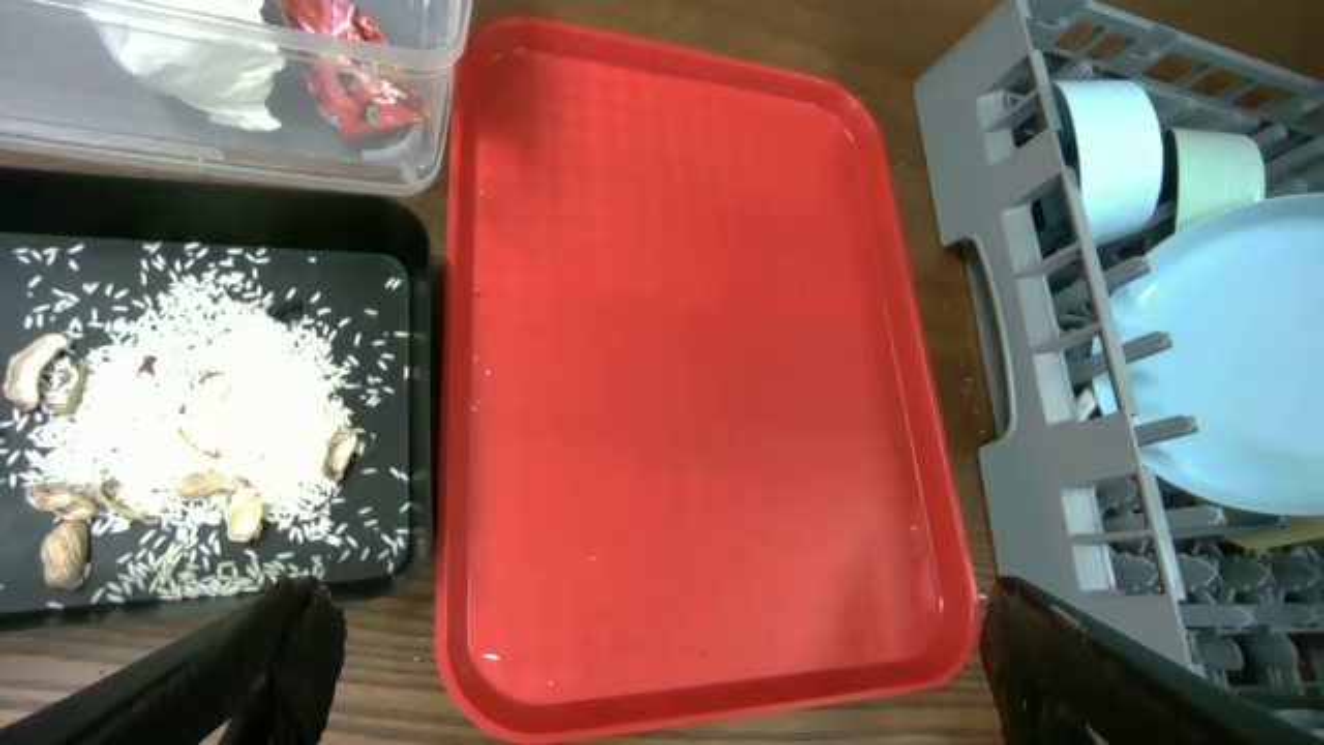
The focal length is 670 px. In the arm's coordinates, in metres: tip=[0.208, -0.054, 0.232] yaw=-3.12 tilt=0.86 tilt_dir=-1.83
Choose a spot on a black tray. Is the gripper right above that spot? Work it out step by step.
Black tray: at (104, 210)
Spot straight below the gripper: (492, 622)
Offset right in the picture ~ -0.191 m
Offset up in the picture ~ 0.171 m
Picture right, in the arm's axes = (cos(yaw), sin(yaw)) = (cos(-3.12), sin(-3.12)) = (-1.000, -0.022)
Picture up, in the arm's axes = (-sin(yaw), cos(yaw)) = (0.022, -1.000)
Move = offset right * picture right + offset up * picture up = -0.191 * (-1.000, -0.022) + 0.171 * (0.022, -1.000) = (0.195, -0.167) m
Goal = tip + move = (0.208, -0.054) + (0.195, -0.167) = (0.403, -0.221) m
Distance to move = sqrt(0.195**2 + (-0.167)**2) = 0.257 m
Lined up (within 0.02 m)? 0.257 >= 0.02, so no
